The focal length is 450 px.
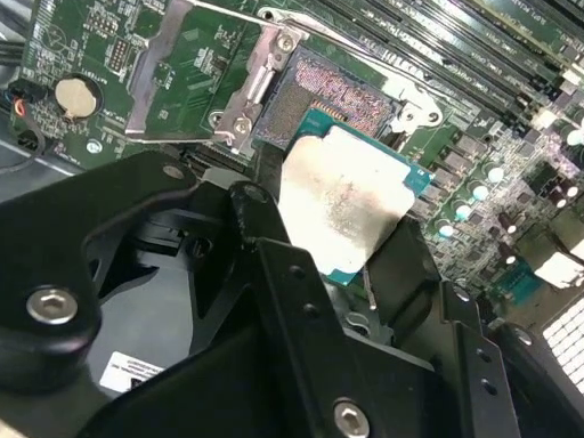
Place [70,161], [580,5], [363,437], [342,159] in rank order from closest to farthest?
[363,437] → [342,159] → [580,5] → [70,161]

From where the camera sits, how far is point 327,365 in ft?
0.223

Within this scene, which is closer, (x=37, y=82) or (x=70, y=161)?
(x=37, y=82)

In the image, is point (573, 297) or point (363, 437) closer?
point (363, 437)

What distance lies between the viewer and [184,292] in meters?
0.223

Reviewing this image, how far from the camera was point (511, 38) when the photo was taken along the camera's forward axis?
0.205 meters

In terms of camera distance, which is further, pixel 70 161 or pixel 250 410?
pixel 70 161

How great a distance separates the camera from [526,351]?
0.105m

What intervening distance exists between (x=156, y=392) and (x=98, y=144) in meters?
0.211

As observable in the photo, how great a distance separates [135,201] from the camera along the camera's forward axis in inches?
3.52

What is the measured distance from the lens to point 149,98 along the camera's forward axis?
17.9 cm

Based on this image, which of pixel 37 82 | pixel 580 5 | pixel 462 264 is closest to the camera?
pixel 580 5

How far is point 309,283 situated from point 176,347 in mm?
130

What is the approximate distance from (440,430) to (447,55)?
181 millimetres

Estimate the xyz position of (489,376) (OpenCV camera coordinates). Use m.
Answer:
(0.039, 0.031, 0.086)

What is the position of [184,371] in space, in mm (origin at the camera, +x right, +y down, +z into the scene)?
(-16, 23, 67)

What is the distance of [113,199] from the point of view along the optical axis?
0.087 m

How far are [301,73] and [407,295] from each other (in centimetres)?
13.0

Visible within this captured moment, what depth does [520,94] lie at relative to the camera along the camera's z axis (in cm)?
21.5

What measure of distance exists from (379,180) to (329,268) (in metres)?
0.037

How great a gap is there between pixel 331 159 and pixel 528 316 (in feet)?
0.648

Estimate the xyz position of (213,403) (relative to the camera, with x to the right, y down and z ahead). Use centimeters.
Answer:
(-1.1, 2.6, 6.4)

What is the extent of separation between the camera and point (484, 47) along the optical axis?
0.681 ft
